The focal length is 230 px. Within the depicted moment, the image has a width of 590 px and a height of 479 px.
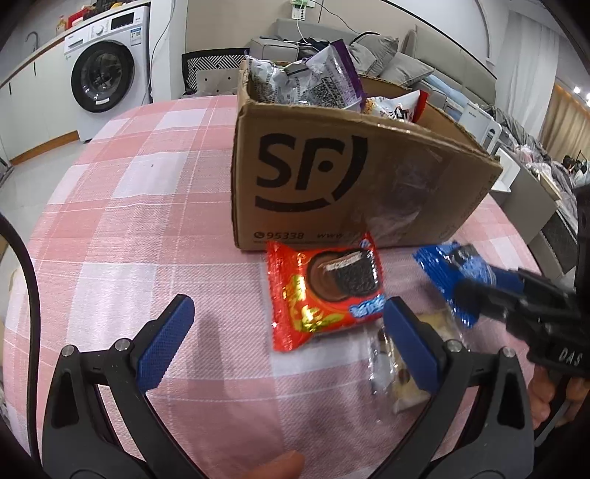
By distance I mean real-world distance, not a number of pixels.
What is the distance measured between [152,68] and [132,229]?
1801 mm

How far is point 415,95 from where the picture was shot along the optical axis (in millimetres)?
230

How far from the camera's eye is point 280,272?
0.165 meters

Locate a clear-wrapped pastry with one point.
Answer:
(398, 369)

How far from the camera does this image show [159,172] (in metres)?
0.253

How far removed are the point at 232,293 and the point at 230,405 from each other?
3.44 inches

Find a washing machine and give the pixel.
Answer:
(107, 74)

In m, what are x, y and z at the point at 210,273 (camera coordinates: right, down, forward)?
(-0.064, 0.035, 0.177)

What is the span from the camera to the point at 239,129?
0.106m

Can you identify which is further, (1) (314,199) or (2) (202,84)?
(2) (202,84)

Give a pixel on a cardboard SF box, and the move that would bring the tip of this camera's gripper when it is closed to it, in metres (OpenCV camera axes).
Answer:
(332, 173), offset (0.027, -0.070, 0.004)

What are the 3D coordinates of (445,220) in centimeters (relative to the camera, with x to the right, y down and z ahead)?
(16.1, -1.0, 19.4)

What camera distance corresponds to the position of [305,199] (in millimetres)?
150

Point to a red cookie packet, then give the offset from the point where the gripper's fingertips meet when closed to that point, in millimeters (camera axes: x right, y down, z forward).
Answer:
(325, 291), offset (25, 6, 18)

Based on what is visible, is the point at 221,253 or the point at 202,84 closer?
the point at 221,253

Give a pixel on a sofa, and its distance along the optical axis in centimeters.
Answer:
(398, 55), 145.5 centimeters

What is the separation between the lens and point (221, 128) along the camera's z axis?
35.0cm

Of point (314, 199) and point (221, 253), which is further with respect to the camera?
point (221, 253)

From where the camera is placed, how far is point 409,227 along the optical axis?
19.3 centimetres

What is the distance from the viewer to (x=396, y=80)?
5.003 feet

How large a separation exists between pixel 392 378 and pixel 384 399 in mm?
20

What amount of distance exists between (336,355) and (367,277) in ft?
0.207
